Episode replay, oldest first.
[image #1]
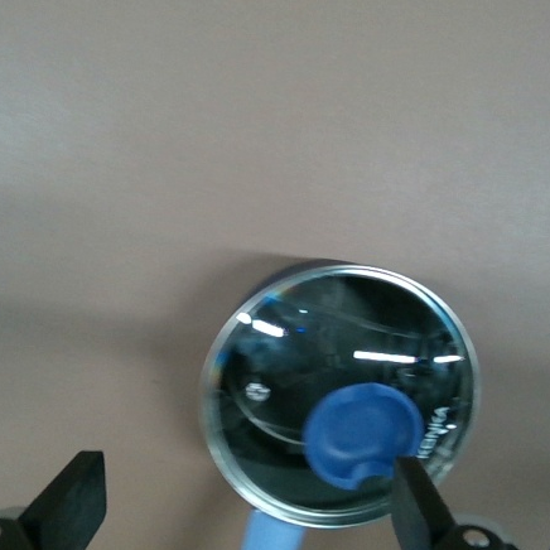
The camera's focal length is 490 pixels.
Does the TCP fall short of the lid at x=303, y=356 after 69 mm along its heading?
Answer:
Yes
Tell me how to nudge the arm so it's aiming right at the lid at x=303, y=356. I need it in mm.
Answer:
Just 25 mm right and 10 mm up.
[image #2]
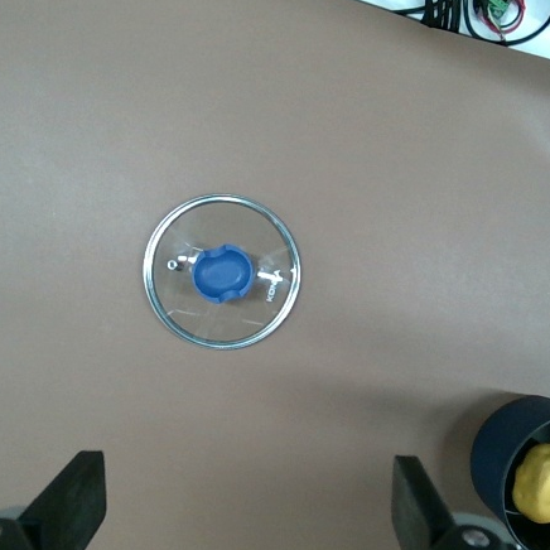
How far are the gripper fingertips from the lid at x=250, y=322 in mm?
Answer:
roughly 395 mm
